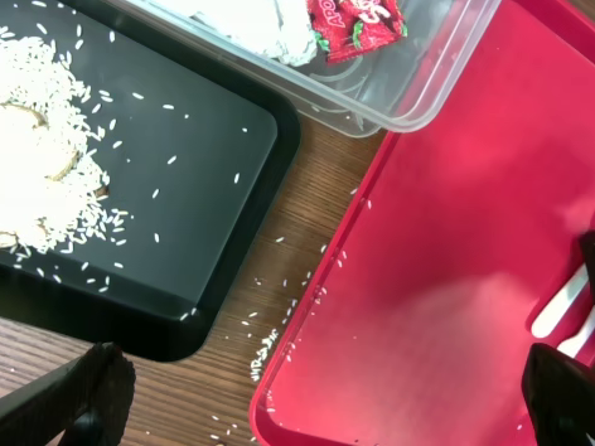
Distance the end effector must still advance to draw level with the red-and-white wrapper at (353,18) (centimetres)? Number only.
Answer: 18.1
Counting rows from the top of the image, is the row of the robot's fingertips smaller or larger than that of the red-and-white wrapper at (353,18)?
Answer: larger
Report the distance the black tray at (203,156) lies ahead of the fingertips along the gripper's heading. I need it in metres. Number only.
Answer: 0.191
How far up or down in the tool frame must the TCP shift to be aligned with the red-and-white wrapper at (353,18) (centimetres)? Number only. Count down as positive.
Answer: -7.4
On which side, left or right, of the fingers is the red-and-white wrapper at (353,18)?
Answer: right
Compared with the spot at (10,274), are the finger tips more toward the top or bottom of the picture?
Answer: bottom
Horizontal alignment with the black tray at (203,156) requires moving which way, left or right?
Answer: left
